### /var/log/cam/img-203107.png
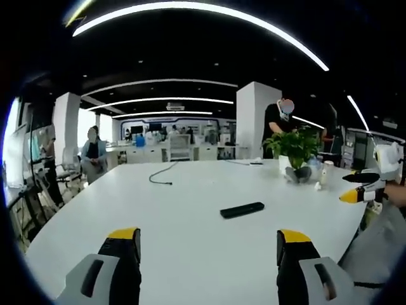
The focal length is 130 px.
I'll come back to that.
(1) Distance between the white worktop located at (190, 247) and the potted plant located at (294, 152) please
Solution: 71.2 cm
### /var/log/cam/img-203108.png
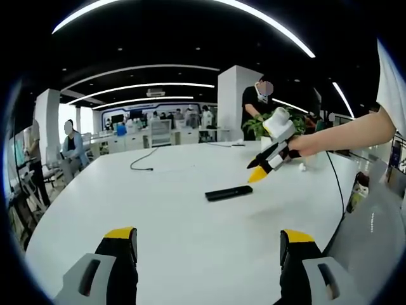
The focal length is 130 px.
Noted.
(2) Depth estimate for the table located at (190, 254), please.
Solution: 19.6 cm
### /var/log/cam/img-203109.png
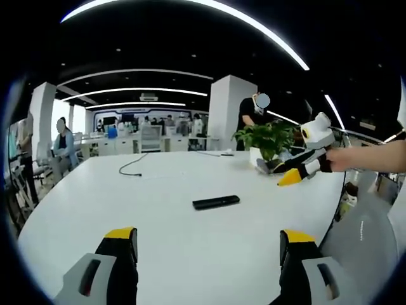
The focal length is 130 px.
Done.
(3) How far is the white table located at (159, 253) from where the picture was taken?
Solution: 19.6 cm
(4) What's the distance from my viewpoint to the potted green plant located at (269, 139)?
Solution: 72.4 cm
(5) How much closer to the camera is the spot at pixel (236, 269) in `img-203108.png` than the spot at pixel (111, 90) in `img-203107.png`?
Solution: 254.2 cm
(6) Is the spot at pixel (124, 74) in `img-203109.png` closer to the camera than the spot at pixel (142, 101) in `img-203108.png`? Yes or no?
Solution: yes
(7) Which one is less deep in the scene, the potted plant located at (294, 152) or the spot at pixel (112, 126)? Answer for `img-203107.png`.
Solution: the potted plant located at (294, 152)
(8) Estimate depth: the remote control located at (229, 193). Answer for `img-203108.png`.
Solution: 38.3 cm
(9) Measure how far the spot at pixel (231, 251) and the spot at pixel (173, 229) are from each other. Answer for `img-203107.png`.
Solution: 15.3 cm
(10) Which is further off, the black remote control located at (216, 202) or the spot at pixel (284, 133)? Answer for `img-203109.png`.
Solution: the spot at pixel (284, 133)
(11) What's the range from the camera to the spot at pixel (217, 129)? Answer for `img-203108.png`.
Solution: 308.4 cm
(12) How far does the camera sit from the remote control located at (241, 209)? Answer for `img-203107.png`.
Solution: 38.3 cm
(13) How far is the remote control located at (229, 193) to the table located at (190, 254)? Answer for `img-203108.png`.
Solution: 22.0 cm
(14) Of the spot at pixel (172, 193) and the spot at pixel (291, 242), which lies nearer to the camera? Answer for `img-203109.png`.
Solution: the spot at pixel (291, 242)
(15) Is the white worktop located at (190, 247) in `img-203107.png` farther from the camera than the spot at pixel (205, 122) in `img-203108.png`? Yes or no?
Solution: no
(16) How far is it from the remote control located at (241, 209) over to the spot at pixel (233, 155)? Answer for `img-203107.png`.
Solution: 315.8 cm
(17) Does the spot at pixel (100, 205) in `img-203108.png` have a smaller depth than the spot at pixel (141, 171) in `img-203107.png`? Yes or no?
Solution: yes
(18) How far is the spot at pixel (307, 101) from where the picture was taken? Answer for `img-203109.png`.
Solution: 151.5 cm
